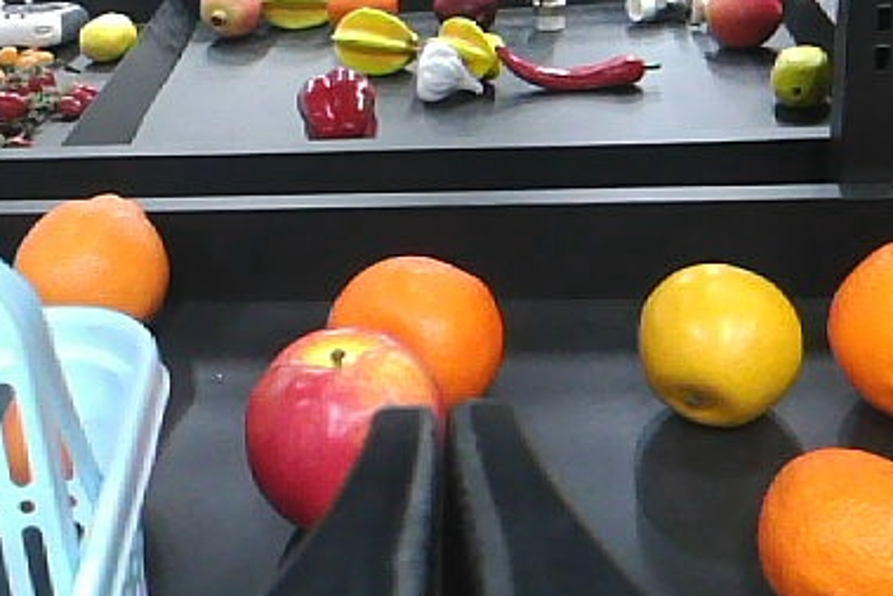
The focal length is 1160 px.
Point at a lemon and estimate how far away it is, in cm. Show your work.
Position in the image: (717, 330)
Endpoints: (639, 345), (802, 345)
Size in pixels = 802 - 639 = 163 px
True size ~ 8.3 cm
Distance from the camera = focal length * true size / size in pixels = 1160 * 8.3 / 163 = 59.1 cm
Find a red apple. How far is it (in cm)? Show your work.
Position in the image: (321, 389)
Endpoints: (253, 474), (403, 349)
Size in pixels = sqrt((403 - 253)**2 + (474 - 349)**2) = 195 px
True size ~ 9.1 cm
Distance from the camera = focal length * true size / size in pixels = 1160 * 9.1 / 195 = 54.1 cm
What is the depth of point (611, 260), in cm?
77.9
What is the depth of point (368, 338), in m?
0.576
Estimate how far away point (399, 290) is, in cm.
63.5
